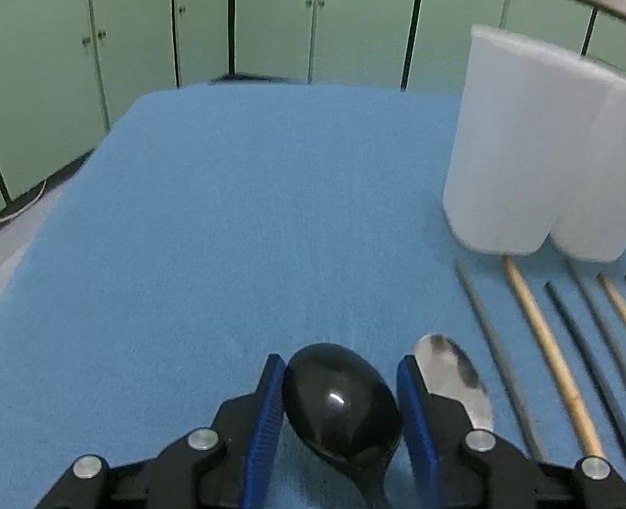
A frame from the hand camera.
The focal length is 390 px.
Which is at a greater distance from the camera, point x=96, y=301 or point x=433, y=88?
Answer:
point x=433, y=88
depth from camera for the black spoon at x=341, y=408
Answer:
10.1 cm
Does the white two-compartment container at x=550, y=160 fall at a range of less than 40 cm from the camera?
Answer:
yes
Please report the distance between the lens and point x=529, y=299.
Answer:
18.6 cm
